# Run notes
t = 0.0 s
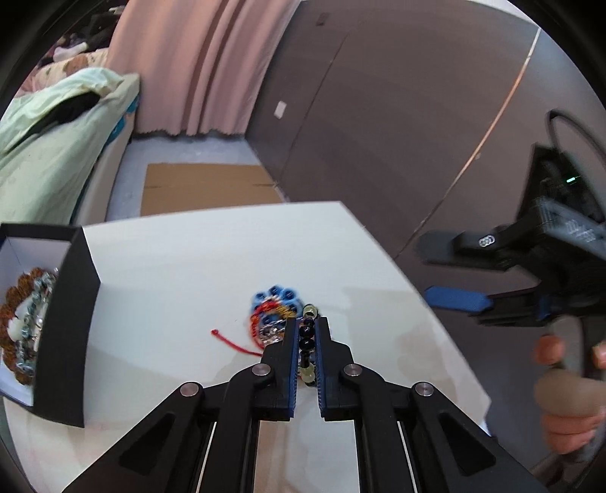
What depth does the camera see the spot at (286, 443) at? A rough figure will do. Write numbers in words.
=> Twelve centimetres
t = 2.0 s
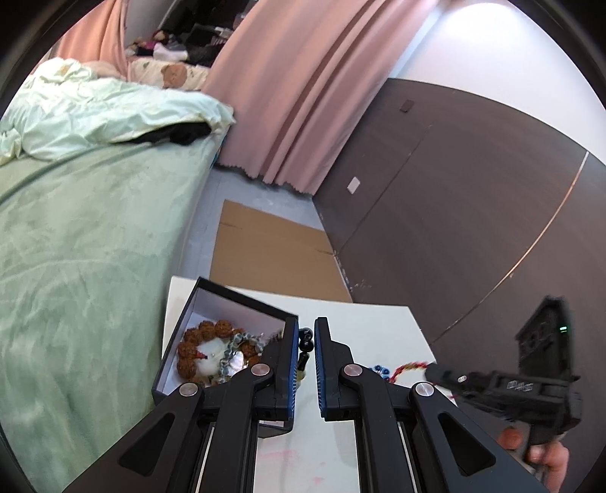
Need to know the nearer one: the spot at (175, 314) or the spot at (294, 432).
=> The spot at (294, 432)
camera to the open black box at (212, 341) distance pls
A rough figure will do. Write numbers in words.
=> Twenty-one centimetres
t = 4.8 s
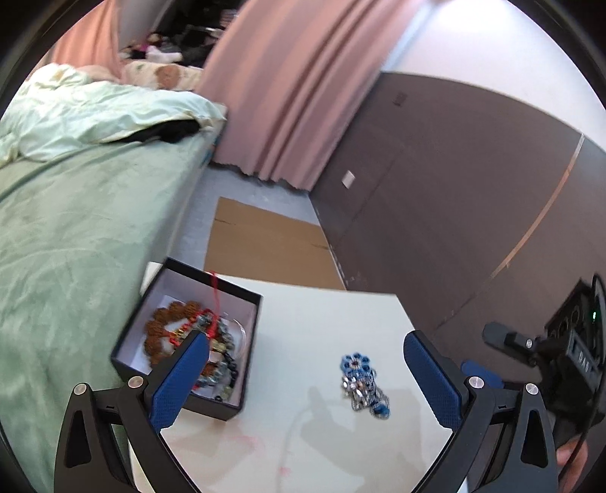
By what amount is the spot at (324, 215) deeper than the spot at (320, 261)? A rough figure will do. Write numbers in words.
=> Twenty-nine centimetres
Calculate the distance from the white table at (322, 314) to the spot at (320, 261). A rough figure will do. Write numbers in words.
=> Ninety-one centimetres
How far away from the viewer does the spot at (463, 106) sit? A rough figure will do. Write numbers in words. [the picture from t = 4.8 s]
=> Sixty-four centimetres
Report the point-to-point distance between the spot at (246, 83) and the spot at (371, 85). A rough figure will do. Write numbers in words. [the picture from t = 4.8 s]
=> Eighty-six centimetres
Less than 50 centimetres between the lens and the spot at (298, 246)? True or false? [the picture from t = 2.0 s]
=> False
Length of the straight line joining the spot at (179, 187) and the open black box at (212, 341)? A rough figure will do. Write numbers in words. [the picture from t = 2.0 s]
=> Thirty-two centimetres
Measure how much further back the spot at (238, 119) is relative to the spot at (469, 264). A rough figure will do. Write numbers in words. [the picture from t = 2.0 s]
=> Fifty-eight centimetres
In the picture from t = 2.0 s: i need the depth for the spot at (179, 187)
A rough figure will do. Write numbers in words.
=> Thirty-eight centimetres
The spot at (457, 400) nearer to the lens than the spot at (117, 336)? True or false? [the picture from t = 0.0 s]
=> False
